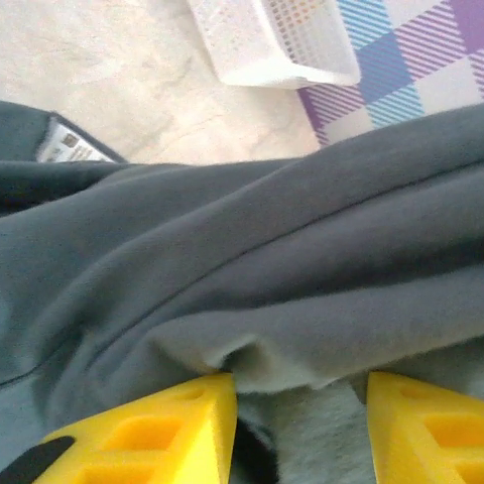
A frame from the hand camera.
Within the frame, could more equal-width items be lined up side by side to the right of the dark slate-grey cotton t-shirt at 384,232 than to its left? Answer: No.
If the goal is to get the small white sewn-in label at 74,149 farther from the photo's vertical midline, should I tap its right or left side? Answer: Right.
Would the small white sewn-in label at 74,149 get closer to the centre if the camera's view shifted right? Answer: No.
